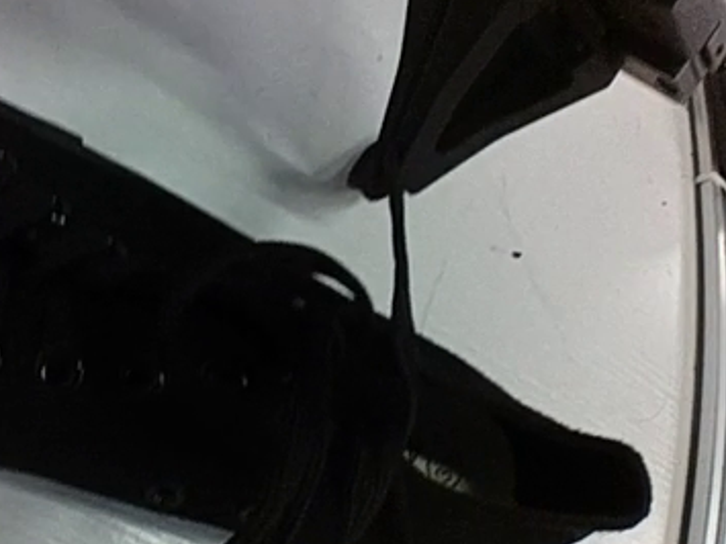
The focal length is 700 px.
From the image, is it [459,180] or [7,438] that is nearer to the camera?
[7,438]

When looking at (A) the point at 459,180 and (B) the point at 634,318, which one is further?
(B) the point at 634,318

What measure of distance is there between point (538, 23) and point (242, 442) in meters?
0.142

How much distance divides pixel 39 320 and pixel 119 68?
11.6 cm

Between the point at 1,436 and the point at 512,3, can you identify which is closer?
the point at 1,436

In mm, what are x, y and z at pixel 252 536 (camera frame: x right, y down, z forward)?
(-19, 49, 122)

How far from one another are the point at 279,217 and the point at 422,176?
0.163 ft

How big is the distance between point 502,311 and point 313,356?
0.137 m

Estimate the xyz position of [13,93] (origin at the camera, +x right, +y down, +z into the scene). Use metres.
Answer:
(-0.105, -0.056, 0.188)

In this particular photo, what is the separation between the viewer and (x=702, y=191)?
407 millimetres

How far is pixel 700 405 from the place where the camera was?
33.2cm

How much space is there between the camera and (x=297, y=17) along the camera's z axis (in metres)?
0.266

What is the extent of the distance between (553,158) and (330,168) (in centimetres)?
13.2

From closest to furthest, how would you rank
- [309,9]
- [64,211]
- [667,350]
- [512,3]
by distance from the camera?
[64,211], [512,3], [309,9], [667,350]

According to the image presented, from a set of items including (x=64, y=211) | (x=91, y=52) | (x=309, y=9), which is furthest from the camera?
(x=309, y=9)

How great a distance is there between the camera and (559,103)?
0.207 meters

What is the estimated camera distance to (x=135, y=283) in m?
0.137

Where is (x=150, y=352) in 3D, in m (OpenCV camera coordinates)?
(-0.042, 0.016, 0.134)

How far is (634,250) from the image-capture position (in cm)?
33.9

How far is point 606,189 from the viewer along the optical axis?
0.344 meters

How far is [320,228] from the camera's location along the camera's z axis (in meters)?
0.232

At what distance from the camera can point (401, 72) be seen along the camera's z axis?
0.194 meters
